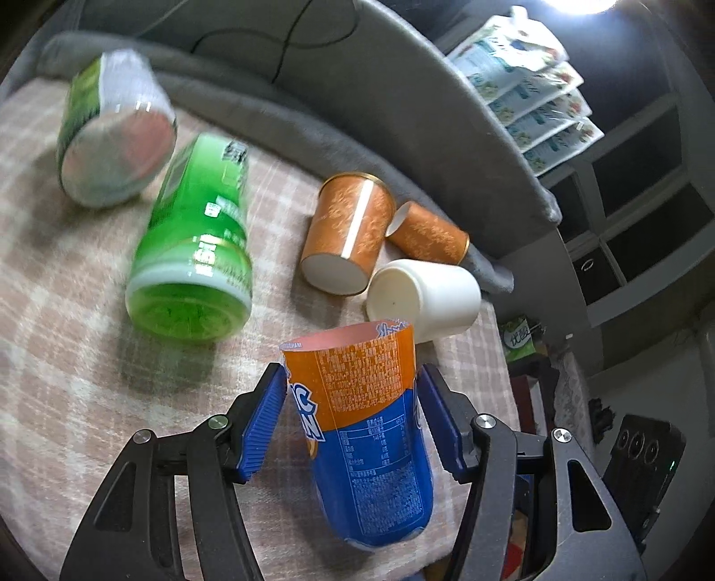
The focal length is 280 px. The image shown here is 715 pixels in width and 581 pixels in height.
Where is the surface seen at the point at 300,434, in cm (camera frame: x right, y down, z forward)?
(-3.3, 8.6, 15.5)

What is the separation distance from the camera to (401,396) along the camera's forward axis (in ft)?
0.341

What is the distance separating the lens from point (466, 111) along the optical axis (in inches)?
9.95

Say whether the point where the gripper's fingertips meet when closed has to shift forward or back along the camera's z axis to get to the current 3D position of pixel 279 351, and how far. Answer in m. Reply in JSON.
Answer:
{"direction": "forward", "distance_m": 0.045}

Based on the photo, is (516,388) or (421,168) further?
(516,388)

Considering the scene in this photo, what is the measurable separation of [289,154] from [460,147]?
214mm

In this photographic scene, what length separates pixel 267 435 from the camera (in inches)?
3.50

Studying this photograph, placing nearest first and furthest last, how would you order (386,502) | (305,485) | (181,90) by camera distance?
1. (386,502)
2. (305,485)
3. (181,90)

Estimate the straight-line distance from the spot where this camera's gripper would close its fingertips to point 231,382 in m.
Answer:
0.073

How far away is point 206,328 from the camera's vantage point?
4.96 inches

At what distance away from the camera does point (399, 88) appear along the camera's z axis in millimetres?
237

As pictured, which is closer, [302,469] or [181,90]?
[302,469]

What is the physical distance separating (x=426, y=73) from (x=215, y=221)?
0.274 m

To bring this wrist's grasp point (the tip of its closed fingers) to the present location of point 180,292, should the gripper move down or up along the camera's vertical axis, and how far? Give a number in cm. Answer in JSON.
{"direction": "up", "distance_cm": 3.7}

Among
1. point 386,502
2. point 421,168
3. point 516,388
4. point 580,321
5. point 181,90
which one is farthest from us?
point 580,321

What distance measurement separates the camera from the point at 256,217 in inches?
8.29

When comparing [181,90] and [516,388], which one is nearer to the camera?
[181,90]

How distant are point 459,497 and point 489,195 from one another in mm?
401

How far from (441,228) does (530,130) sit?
1.070 ft

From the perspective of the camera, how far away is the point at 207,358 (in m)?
0.140

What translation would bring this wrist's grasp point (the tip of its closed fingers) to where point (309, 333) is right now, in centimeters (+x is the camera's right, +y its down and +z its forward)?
(-3.1, -0.9, 6.7)

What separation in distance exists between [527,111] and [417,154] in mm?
265

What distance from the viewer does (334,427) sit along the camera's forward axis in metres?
0.100

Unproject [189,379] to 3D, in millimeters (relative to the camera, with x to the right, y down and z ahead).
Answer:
(-90, 45, 128)

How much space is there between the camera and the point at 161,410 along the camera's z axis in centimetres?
10.9

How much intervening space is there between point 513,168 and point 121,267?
44.8cm

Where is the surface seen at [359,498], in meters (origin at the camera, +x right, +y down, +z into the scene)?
(0.003, 0.088, 0.096)
